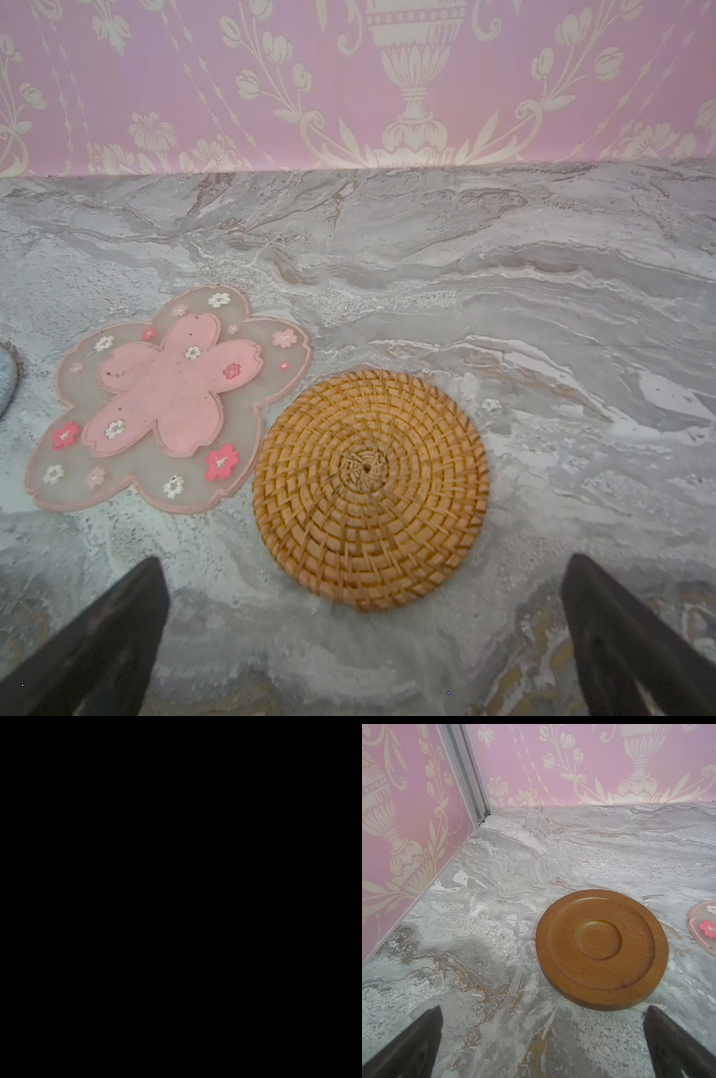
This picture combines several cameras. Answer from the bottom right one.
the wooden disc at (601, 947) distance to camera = 18.2 cm
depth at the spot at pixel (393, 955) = 21.4 cm
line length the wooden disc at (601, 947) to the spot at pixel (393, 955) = 20.5 cm
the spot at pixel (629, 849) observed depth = 27.2 cm
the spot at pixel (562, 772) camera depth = 39.0 cm
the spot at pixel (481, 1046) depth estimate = 14.9 cm
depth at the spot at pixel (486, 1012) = 16.4 cm
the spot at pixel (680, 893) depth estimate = 21.3 cm
